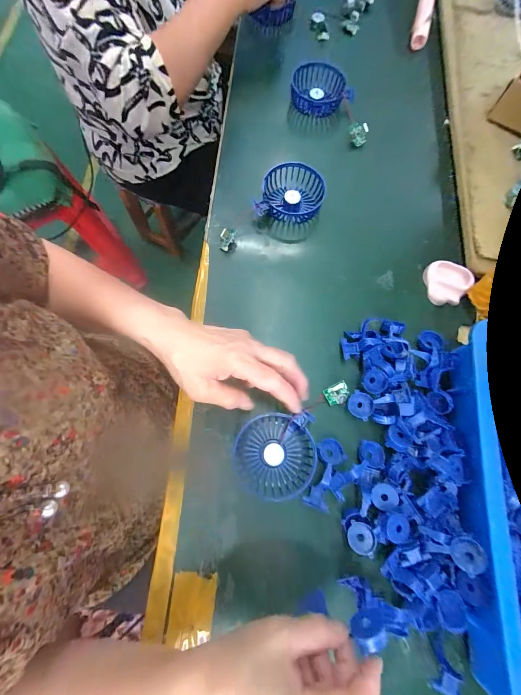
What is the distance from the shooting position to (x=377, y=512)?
1.035 feet

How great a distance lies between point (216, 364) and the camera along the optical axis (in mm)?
276

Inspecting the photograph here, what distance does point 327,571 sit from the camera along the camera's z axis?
310 millimetres

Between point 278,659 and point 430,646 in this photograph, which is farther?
point 430,646

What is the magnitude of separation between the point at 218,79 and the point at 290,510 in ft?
3.06

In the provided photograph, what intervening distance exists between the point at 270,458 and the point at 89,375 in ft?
0.67

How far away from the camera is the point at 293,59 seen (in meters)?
0.60

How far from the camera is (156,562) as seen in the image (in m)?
0.32

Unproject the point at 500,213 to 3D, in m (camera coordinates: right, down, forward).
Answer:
(0.347, -0.195, 0.428)

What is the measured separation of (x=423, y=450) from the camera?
0.32 meters

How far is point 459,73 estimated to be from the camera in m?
0.50

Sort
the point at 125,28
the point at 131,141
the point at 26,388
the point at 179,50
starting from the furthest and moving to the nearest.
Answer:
the point at 131,141 → the point at 179,50 → the point at 125,28 → the point at 26,388

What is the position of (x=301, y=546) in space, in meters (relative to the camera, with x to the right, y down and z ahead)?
(0.044, 0.215, 0.319)

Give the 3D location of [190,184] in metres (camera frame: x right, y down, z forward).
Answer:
(-0.171, -0.400, 0.725)

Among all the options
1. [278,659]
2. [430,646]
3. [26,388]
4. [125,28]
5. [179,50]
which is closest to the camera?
[26,388]

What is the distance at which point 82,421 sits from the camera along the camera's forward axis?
235 mm

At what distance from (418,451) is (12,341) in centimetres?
38.3

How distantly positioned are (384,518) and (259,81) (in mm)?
821

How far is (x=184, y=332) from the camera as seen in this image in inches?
11.38

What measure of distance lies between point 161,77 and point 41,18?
0.23m

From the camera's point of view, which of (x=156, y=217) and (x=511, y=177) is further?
(x=156, y=217)

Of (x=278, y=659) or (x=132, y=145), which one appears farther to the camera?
(x=132, y=145)

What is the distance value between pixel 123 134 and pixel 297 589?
87.0 centimetres
